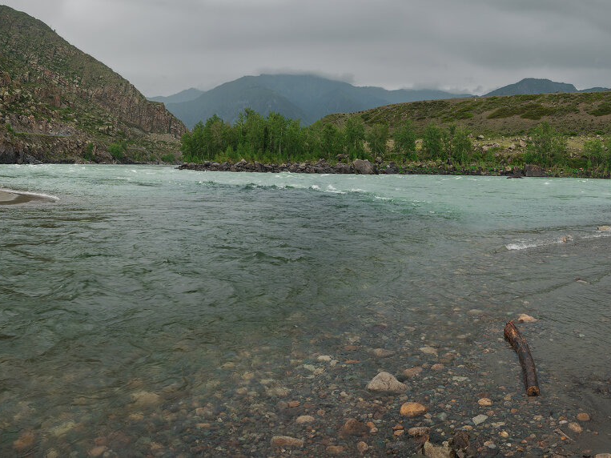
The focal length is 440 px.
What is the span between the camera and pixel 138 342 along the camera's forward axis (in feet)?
28.3

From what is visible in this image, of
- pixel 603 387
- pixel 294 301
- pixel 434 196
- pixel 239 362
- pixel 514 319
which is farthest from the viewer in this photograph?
pixel 434 196

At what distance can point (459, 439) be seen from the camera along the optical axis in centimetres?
501

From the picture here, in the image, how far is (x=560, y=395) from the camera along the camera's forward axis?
603 cm

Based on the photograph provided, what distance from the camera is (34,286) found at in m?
12.2

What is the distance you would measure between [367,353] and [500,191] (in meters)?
51.5

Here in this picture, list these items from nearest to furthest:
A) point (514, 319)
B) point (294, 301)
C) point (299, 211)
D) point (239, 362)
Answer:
point (239, 362) < point (514, 319) < point (294, 301) < point (299, 211)

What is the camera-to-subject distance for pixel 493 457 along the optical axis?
4.69m

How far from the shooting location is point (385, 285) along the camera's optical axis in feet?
40.7

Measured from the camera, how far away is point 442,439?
200 inches

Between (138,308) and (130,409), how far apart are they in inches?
188

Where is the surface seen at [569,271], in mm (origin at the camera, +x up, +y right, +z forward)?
(-1357, 8377, 13630)

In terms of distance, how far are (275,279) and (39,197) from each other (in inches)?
1281

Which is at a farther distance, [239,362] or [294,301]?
[294,301]

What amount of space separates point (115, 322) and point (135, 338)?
119 cm

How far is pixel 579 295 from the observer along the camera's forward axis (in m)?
11.0

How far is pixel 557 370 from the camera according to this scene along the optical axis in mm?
6886

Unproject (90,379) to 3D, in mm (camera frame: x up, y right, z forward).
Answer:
(-2330, -3324, 7092)

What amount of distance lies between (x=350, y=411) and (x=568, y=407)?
2.88m

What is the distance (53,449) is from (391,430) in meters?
3.93

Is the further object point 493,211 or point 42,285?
point 493,211

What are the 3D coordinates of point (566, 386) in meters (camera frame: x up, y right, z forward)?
(-2.31, 3.83, 6.31)

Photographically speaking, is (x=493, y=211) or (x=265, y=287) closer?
(x=265, y=287)
